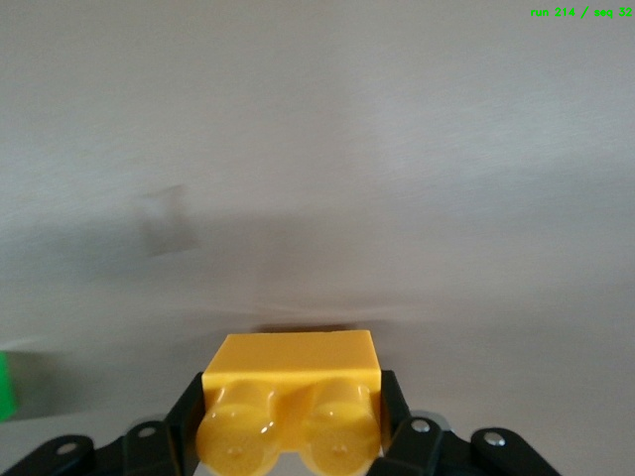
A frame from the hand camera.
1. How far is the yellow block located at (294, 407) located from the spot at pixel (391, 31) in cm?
The segment joining the yellow block located at (294, 407) and the spot at pixel (391, 31) has a length of 15.9 centimetres.
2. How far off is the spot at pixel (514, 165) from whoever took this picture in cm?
In camera coordinates, the spot at pixel (514, 165) has a depth of 17.7 centimetres.
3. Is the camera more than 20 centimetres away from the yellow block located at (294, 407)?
no
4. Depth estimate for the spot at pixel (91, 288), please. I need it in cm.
The distance from the camera to the spot at pixel (91, 288) is 17.8 centimetres.
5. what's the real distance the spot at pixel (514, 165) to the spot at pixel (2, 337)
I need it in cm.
distance from the spot at pixel (514, 165) to the spot at pixel (2, 337) is roughly 25.2 centimetres
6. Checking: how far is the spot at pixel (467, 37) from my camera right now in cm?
Looking through the camera, the spot at pixel (467, 37) is about 17.0 centimetres away.
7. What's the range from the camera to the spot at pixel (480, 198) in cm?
The distance from the camera to the spot at pixel (480, 198) is 17.8 centimetres.
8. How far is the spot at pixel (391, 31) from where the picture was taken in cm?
Judging by eye, the spot at pixel (391, 31) is 16.8 centimetres from the camera.
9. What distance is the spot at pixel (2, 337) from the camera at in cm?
In camera coordinates, the spot at pixel (2, 337) has a depth of 17.9 centimetres.
